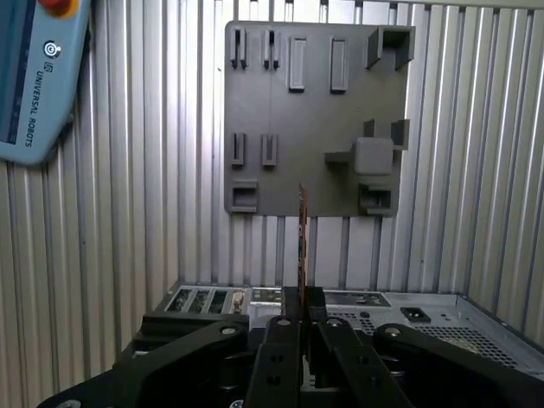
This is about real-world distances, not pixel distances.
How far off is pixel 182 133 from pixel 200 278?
174 millimetres

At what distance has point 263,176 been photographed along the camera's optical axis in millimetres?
396

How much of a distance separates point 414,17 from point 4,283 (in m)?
0.578

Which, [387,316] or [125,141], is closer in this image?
[387,316]

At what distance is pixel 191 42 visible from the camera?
1.256ft

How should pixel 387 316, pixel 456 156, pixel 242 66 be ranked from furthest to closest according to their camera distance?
1. pixel 456 156
2. pixel 242 66
3. pixel 387 316

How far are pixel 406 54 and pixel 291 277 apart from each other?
0.921 feet

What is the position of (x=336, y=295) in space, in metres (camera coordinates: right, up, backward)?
(0.076, -0.107, -0.400)

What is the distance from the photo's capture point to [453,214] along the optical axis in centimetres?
41.1

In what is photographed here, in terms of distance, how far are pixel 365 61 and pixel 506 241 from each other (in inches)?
10.96

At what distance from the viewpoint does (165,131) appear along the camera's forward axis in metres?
0.394

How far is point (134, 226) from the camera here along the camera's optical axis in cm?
40.5

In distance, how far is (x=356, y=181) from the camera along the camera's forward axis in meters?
0.400

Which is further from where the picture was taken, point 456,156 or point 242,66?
point 456,156

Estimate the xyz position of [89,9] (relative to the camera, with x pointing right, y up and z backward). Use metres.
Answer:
(-0.185, 0.197, -0.346)

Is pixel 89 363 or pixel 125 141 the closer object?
pixel 125 141

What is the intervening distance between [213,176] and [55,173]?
183 millimetres

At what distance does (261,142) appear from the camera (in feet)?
1.276

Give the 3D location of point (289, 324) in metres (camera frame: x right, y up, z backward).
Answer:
(0.006, -0.042, -0.117)

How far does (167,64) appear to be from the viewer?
0.385 meters

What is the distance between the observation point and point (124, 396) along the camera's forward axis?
7.9cm

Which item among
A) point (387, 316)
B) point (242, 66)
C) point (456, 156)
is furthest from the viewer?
point (456, 156)

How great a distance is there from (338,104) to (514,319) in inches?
13.82
